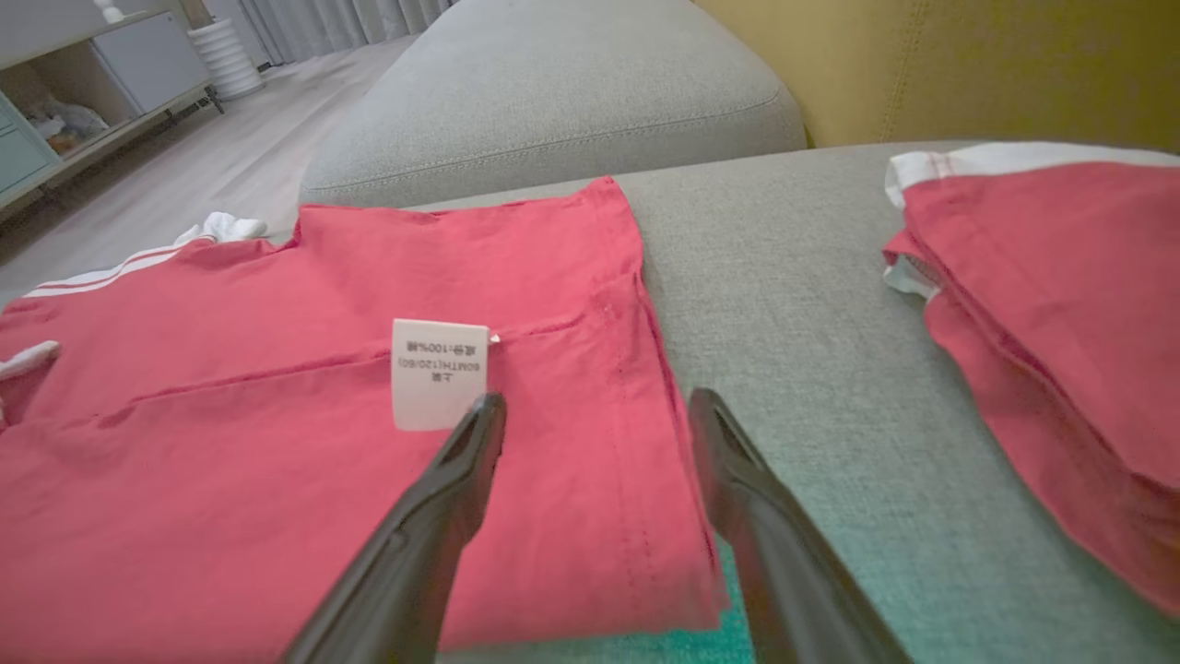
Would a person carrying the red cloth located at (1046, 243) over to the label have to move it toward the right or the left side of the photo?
left

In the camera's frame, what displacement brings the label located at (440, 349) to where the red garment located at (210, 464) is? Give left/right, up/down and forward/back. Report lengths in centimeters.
left by 8.3; down by 3.7; forward by 2.0

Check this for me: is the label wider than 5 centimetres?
no

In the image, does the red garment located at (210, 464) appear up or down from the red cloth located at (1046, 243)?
down

